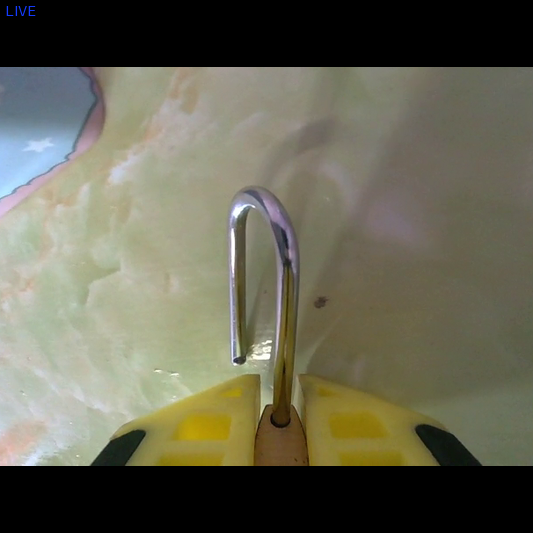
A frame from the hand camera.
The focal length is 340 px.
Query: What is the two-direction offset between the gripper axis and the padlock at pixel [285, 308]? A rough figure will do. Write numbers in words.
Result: Right by zero centimetres; up by three centimetres.
